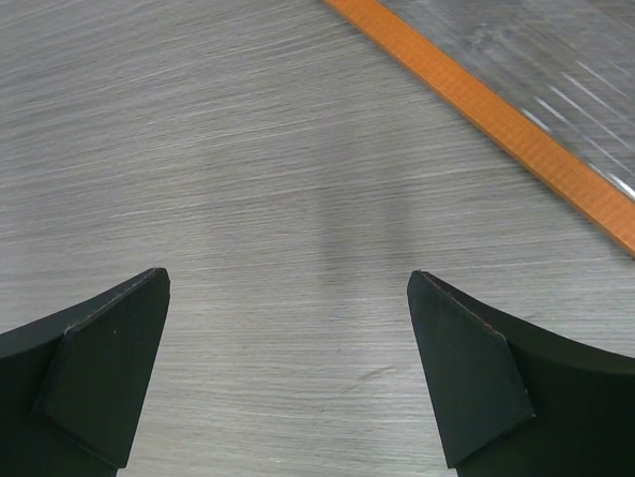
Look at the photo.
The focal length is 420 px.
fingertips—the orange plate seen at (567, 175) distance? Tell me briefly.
Roughly 19.1 centimeters.
